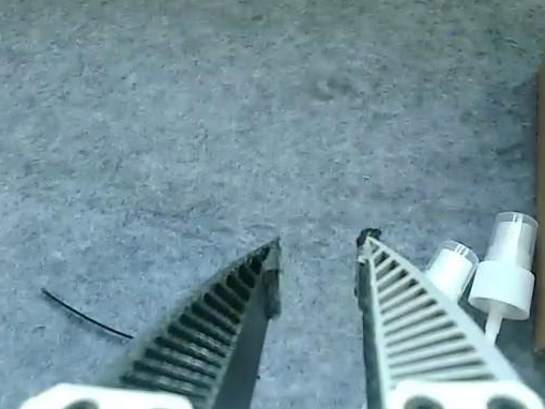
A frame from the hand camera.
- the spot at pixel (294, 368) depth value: 0.202 meters.
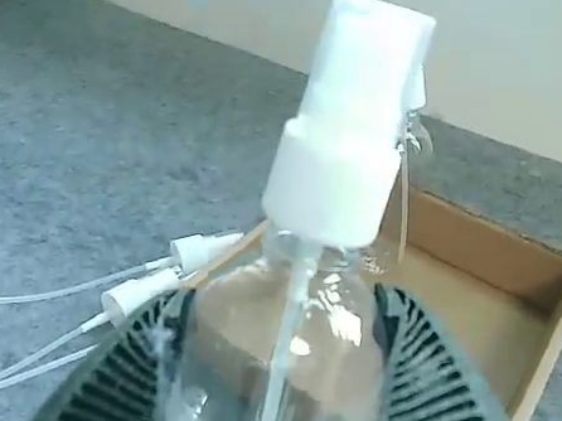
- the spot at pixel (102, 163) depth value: 0.414 meters.
